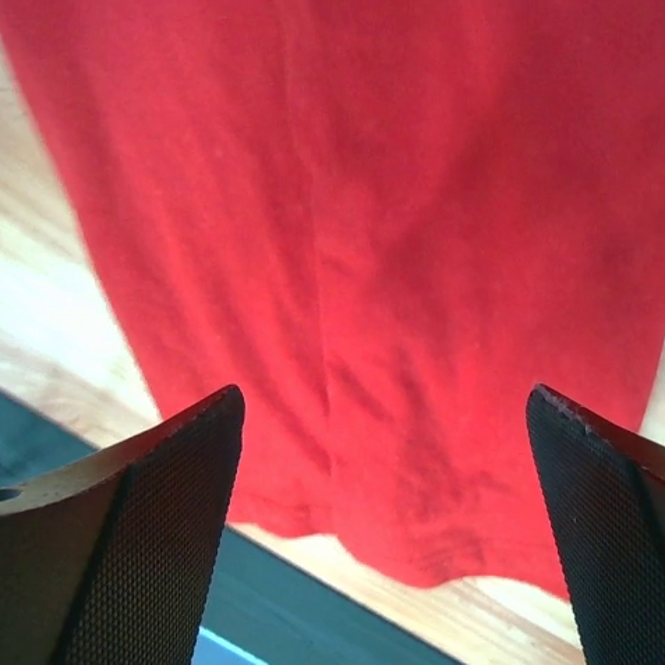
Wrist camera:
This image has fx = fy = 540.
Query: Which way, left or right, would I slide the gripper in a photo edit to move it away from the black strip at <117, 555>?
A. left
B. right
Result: B
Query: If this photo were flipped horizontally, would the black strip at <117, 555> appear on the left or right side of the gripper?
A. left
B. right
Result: B
